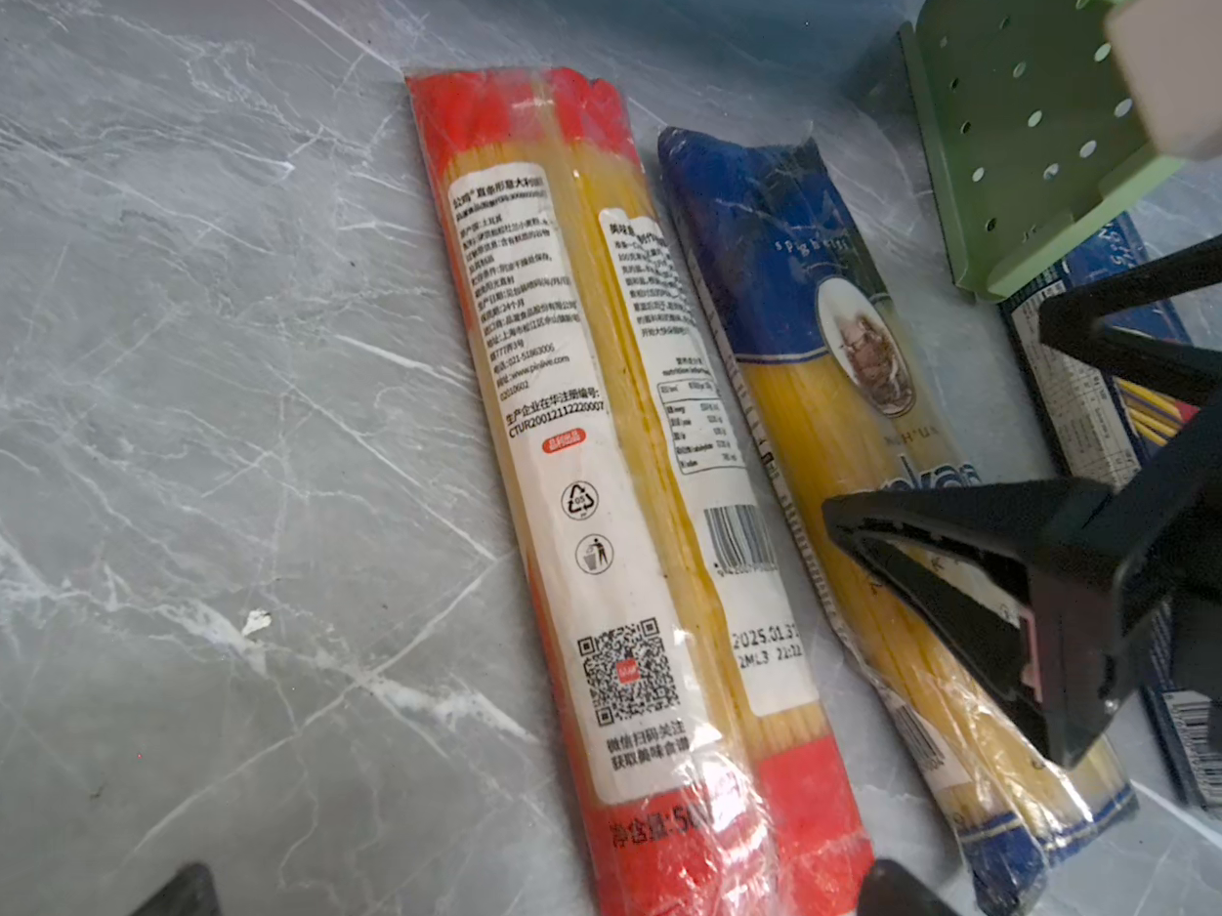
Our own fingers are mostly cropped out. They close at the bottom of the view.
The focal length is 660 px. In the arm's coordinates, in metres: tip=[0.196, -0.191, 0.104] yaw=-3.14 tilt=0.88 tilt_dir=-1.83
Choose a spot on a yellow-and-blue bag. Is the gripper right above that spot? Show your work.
Yellow-and-blue bag: at (835, 399)
Going straight down, the gripper lands at: (432, 859)
Gap right in the image ~ 0.127 m
Gap up in the image ~ 0.136 m
Image right, in the arm's axes = (cos(yaw), sin(yaw)) = (cos(-3.14), sin(-3.14)) = (-1.000, -0.002)
Image up, in the arm's axes = (-sin(yaw), cos(yaw)) = (0.002, -1.000)
Move = gap right * image right + gap up * image up = 0.127 * (-1.000, -0.002) + 0.136 * (0.002, -1.000) = (-0.127, -0.136) m
Target = tip + move = (0.196, -0.191) + (-0.127, -0.136) = (0.069, -0.327) m
Length of the move = sqrt((-0.127)**2 + (-0.136)**2) = 0.186 m
Lined up (within 0.02 m)? 0.186 >= 0.02, so no
